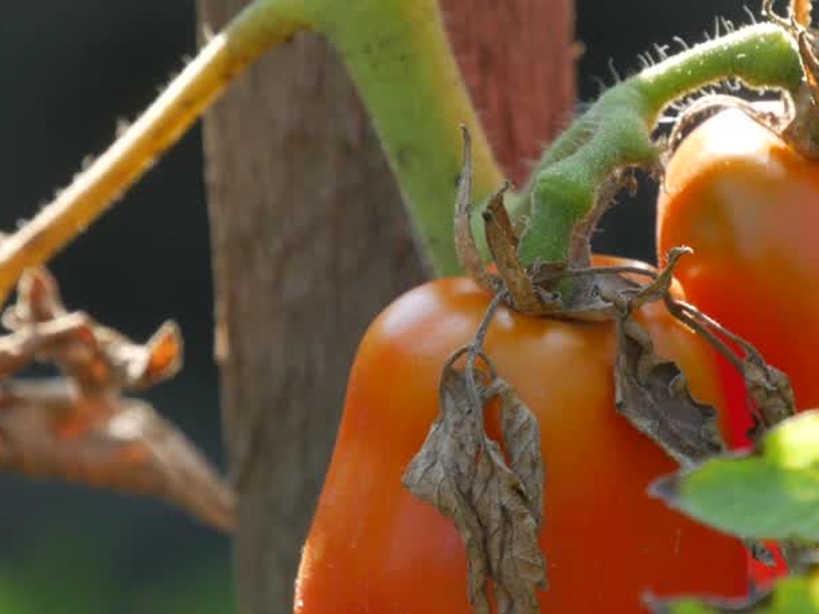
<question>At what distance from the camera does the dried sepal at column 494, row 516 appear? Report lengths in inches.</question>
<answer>I'd say 14.2 inches.</answer>
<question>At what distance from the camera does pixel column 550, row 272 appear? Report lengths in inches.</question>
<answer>I'd say 14.9 inches.</answer>
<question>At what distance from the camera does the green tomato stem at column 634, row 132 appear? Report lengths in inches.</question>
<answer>I'd say 15.4 inches.</answer>
